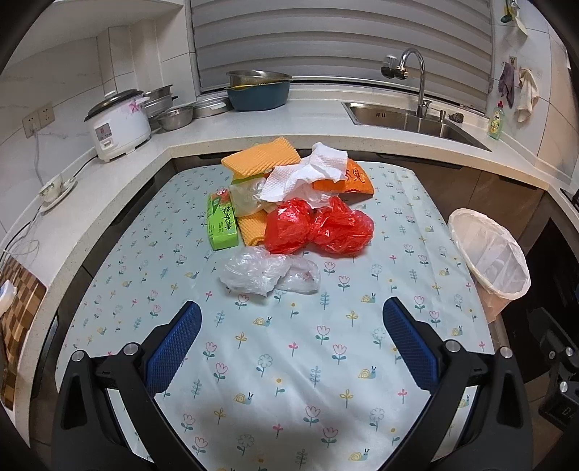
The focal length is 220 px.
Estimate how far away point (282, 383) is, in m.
0.197
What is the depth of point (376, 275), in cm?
28.9
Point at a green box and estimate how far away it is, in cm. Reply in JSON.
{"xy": [222, 228], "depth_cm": 35.9}
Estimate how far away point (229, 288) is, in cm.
29.1
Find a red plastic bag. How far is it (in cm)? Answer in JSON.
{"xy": [340, 229], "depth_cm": 29.3}
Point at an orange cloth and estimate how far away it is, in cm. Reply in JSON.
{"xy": [258, 159], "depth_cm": 33.8}
